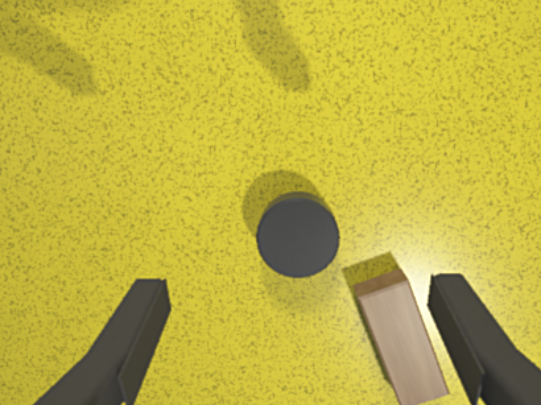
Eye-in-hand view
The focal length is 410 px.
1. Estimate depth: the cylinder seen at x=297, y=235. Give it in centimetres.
21.3 centimetres
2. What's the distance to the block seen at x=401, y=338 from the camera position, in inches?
8.8 inches
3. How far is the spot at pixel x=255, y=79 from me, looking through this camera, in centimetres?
21.7 centimetres
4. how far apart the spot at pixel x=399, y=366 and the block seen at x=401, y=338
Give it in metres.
0.017 metres
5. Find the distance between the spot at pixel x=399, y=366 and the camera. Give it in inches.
8.9 inches
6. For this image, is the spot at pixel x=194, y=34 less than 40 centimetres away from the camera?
yes
